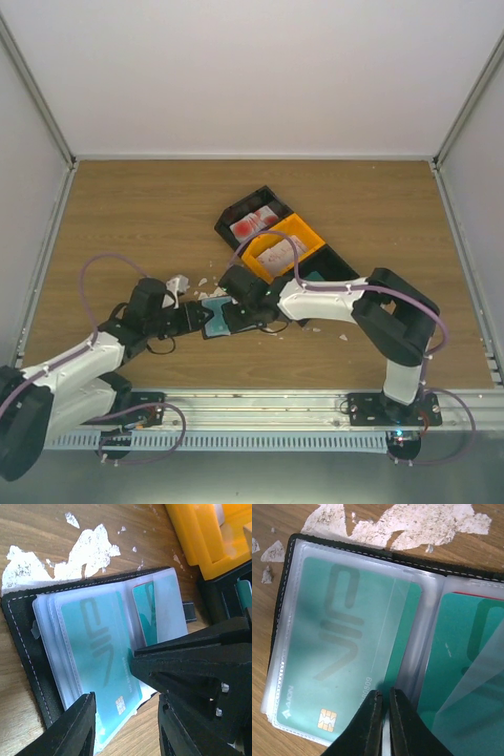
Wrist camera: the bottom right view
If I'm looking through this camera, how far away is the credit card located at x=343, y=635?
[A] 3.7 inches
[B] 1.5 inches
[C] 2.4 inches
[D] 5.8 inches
A

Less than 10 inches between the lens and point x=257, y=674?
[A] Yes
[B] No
A

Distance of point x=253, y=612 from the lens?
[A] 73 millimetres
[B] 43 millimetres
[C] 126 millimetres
C

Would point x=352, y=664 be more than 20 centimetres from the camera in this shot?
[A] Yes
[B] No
B

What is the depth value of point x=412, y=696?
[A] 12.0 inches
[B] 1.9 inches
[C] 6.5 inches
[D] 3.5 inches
D

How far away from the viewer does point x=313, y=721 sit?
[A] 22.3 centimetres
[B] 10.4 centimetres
B

